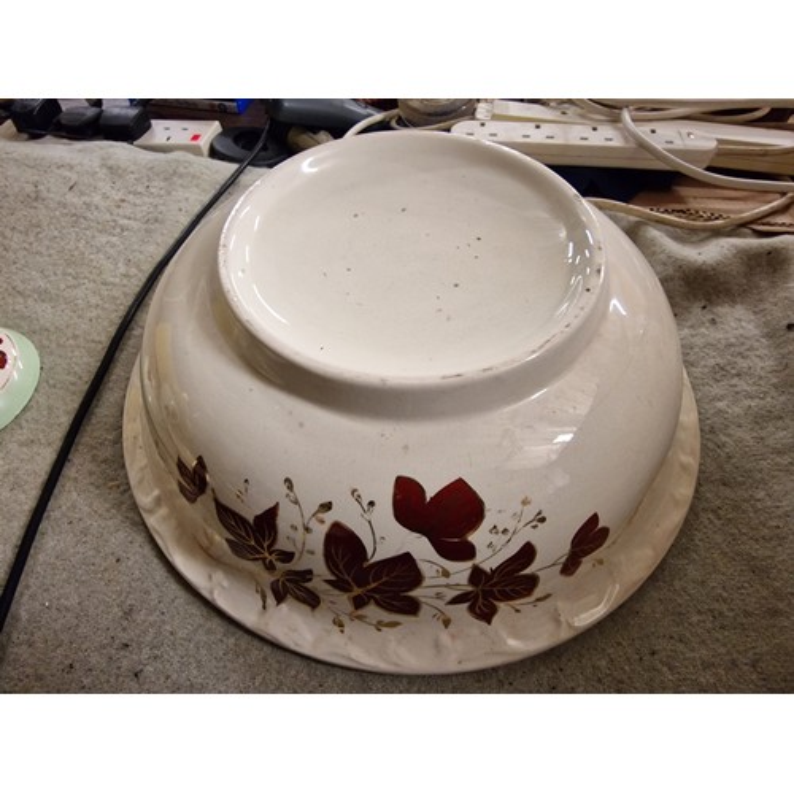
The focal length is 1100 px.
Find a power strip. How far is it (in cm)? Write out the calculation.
Position in the image: (591, 142)
Edges: (454, 132), (715, 151)
Size in the image = sqrt((715 - 454)**2 + (151 - 132)**2) = 262 px
True size ~ 26.8 cm
Depth = focal length * true size / size in the image = 1100 * 26.8 / 262 = 112.5 cm
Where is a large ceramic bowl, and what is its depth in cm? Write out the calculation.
Position in the image: (410, 408)
Edges: (138, 361), (696, 456)
Size in the image = sqrt((696 - 138)**2 + (456 - 361)**2) = 566 px
True size ~ 37.8 cm
Depth = focal length * true size / size in the image = 1100 * 37.8 / 566 = 73.5 cm
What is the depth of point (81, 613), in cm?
82.6
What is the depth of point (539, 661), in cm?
80.5
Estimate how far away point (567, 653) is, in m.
0.808
